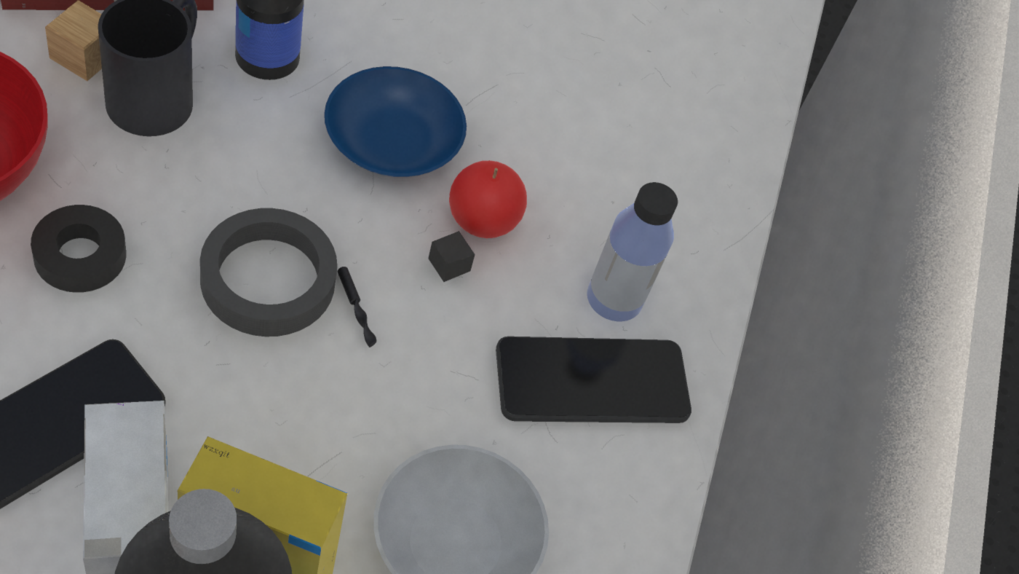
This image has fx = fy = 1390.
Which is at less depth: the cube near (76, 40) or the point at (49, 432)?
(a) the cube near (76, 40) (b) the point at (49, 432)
(b) the point at (49, 432)
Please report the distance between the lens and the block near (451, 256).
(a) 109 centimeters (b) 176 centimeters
(a) 109 centimeters
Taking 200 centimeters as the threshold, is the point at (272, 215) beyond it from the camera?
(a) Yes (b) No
(b) No
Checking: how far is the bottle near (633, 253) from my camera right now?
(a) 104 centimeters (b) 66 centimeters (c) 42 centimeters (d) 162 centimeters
(a) 104 centimeters
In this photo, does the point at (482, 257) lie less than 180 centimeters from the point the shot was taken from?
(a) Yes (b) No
(a) Yes
